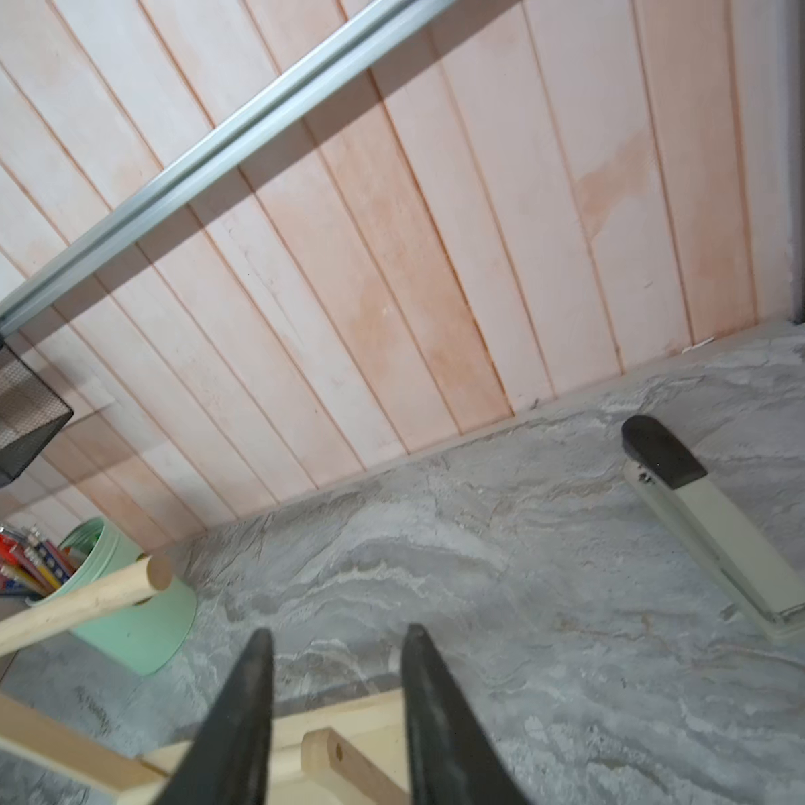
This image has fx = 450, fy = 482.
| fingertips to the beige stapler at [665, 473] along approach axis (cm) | 20 |
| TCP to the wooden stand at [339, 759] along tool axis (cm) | 6 |
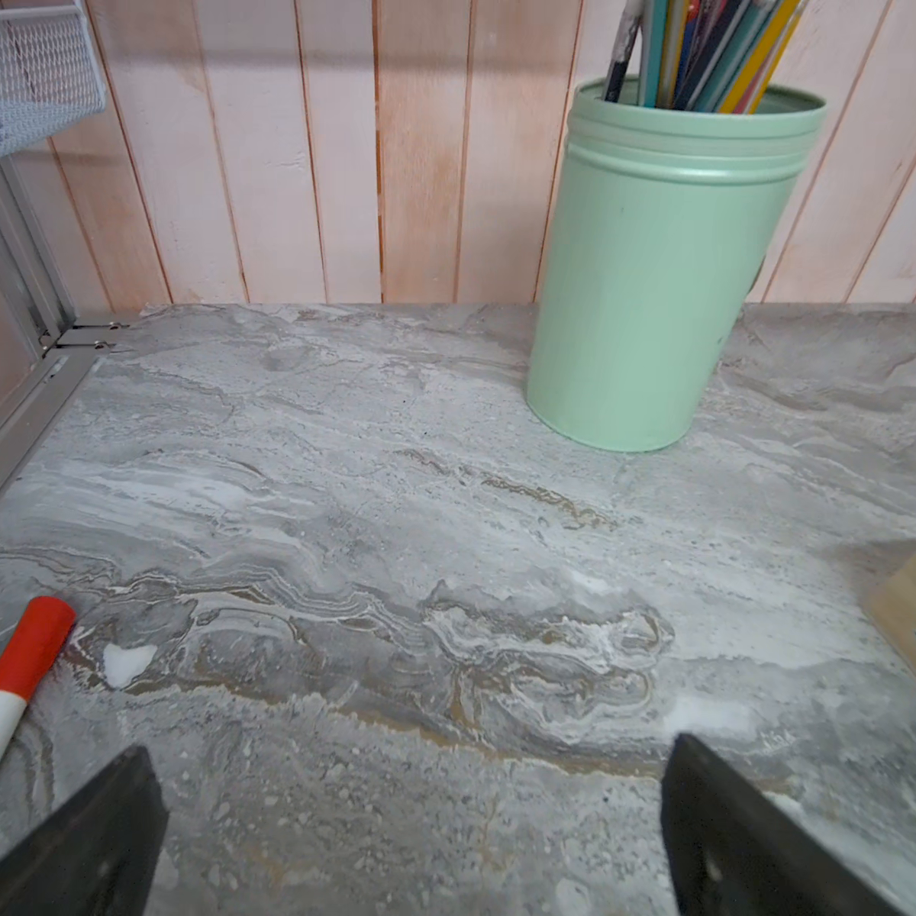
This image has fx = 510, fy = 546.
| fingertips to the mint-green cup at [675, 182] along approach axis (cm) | 17 |
